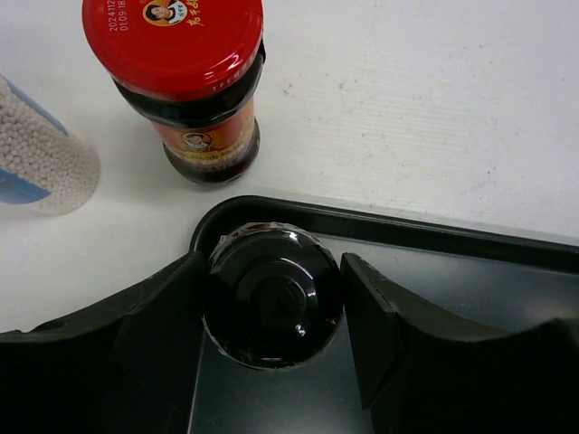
Robot, is the red-lidded jar under 4 cm from your finger tips?
no
